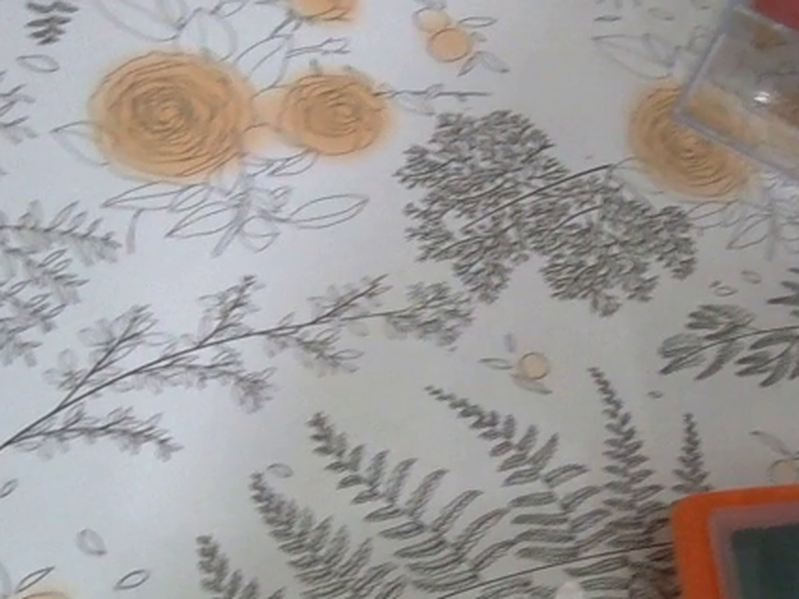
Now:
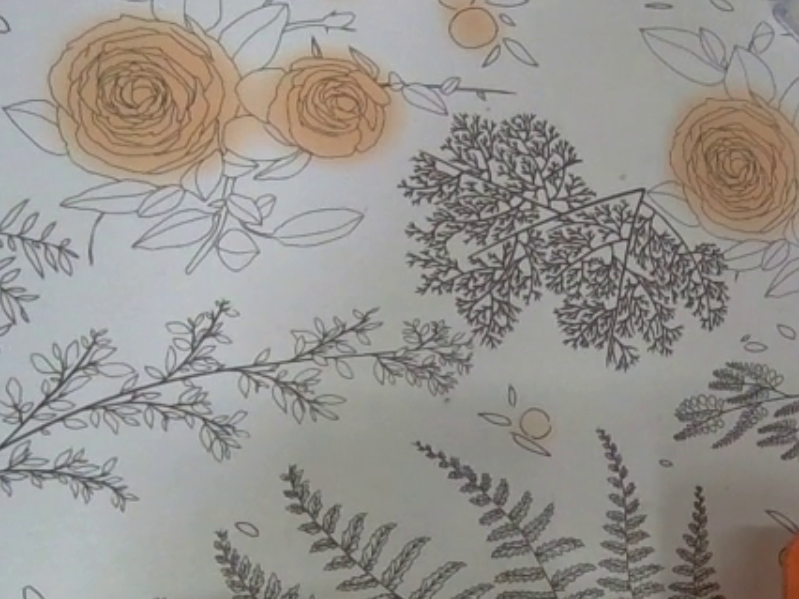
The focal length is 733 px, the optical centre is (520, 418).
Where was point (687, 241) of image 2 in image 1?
[653, 205]
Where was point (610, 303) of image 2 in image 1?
[591, 260]
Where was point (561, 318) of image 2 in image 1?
[548, 275]
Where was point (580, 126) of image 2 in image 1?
[550, 118]
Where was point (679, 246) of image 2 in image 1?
[647, 210]
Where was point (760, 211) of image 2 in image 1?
[715, 178]
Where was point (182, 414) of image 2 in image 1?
[218, 373]
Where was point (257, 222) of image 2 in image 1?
[275, 210]
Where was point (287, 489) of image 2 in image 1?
[315, 433]
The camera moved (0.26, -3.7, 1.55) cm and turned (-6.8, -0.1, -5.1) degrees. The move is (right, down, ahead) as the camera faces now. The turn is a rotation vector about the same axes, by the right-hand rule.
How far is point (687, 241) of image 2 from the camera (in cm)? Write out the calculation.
In image 1: (653, 205)
Lens distortion: small
Without the rotation = (653, 205) rotated by (6.8, 0.1, 5.1) degrees = (683, 120)
Shift in y = 120 − 241 = -121 px
Pixels from centre = 120 − 418 = -298 px
Depth = (focal length × move down − pixels from centre × move ahead) / shift = (733 × (-3.7) − (-298) × 1.55) / (-121) = (-2712.1 − (-461.9)) / (-121) = -2250.2 / (-121) = 18.6 cm
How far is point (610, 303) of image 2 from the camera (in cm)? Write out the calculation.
In image 1: (591, 260)
Lens distortion: small
Without the rotation = (591, 260) rotated by (6.8, 0.1, 5.1) degrees = (613, 174)
Shift in y = 174 − 303 = -129 px
Pixels from centre = 174 − 418 = -244 px
Depth = (focal length × move down − pixels from centre × move ahead) / shift = (733 × (-3.7) − (-244) × 1.55) / (-129) = (-2712.1 − (-378.2)) / (-129) = -2333.9 / (-129) = 18.1 cm
